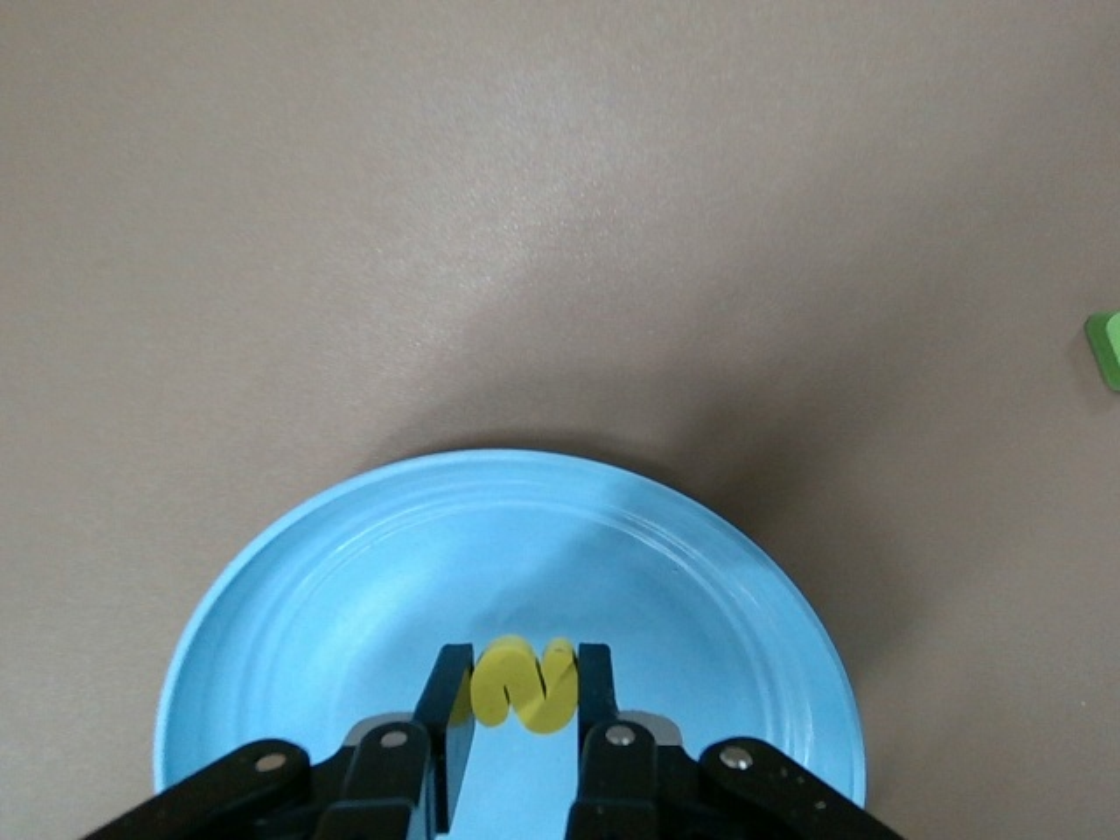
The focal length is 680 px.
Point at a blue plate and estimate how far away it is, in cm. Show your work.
Location: (476, 546)
Opposite edges: (194, 616), (824, 629)
Apparent size = sqrt((824 - 194)^2 + (629 - 616)^2) = 630 px
Actual size: about 17.0 cm
Depth = focal length * actual size / apparent size = 680 * 17.0 / 630 = 18.3 cm
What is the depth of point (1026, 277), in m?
0.186
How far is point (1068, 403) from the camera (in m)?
0.192
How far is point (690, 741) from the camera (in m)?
0.203
